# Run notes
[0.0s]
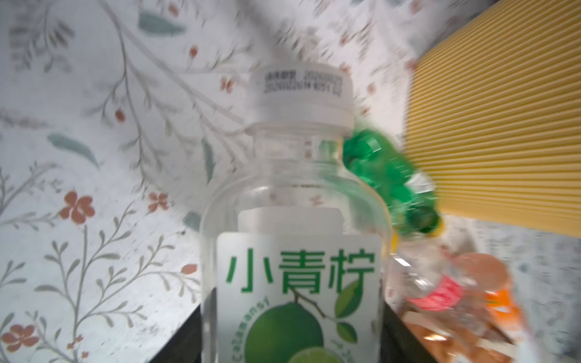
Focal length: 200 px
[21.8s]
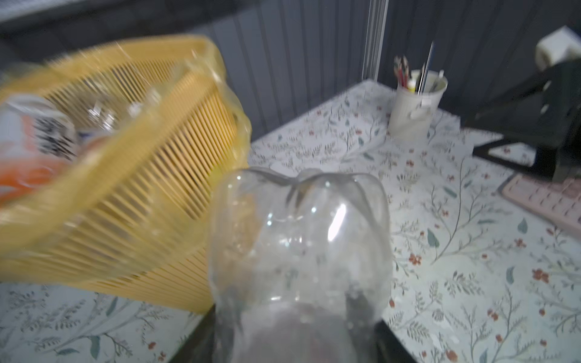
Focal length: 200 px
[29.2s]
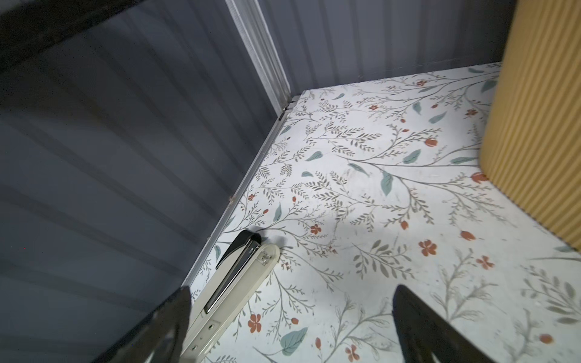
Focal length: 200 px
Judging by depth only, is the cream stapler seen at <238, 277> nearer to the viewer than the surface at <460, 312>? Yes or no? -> no
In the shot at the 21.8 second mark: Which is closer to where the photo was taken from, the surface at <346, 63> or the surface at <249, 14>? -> the surface at <249, 14>
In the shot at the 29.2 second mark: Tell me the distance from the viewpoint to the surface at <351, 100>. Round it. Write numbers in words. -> forty-two centimetres
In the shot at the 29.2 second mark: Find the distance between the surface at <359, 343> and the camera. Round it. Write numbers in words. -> nineteen centimetres
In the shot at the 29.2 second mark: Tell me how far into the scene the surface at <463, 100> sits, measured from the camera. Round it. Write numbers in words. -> thirty-two centimetres
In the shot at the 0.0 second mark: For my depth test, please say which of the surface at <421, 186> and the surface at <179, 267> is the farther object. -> the surface at <421, 186>
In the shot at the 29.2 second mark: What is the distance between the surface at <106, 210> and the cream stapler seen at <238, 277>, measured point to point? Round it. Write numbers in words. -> nineteen centimetres
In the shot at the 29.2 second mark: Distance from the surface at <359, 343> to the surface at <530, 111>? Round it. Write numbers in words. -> twenty-three centimetres
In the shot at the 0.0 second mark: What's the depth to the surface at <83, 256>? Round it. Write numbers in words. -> fourteen centimetres
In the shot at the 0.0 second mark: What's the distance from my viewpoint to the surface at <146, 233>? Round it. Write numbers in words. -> fifteen centimetres
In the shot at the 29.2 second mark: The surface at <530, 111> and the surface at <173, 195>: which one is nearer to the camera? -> the surface at <530, 111>
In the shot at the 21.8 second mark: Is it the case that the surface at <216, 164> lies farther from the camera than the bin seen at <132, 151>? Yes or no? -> yes
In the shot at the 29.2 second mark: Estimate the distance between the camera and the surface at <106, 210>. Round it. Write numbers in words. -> twenty-seven centimetres
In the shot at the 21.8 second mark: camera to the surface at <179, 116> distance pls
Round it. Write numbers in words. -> fifteen centimetres
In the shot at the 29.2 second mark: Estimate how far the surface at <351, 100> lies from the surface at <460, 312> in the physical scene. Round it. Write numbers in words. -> thirty-six centimetres
